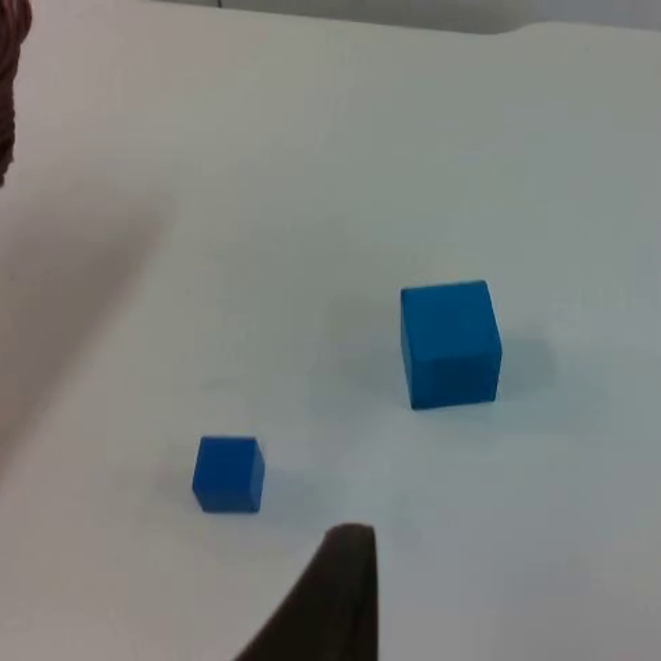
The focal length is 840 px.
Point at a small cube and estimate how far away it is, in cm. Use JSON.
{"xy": [229, 475], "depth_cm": 41.9}
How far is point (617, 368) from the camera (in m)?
0.493
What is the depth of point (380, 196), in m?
0.588
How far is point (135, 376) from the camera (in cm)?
49.5
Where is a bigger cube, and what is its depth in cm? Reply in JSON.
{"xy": [452, 346], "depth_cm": 44.1}
